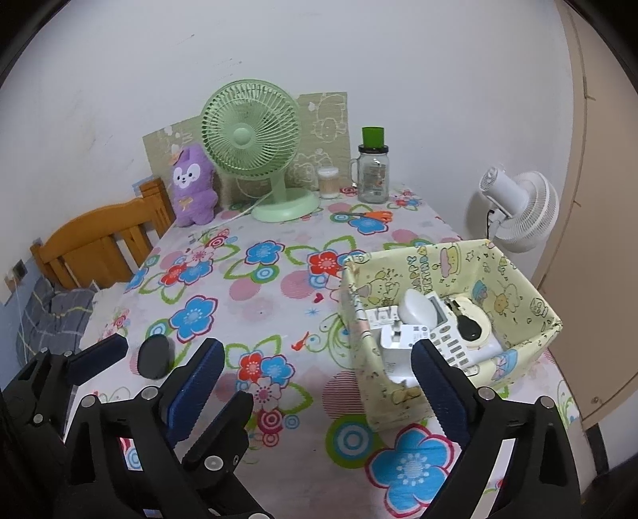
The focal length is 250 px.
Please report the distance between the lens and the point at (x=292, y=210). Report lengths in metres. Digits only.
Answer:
0.547
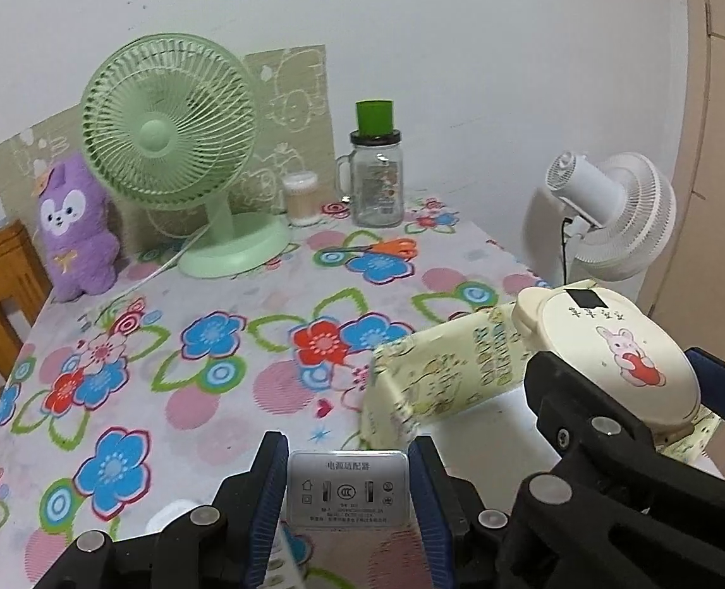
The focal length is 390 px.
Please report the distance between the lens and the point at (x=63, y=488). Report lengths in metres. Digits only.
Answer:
0.232
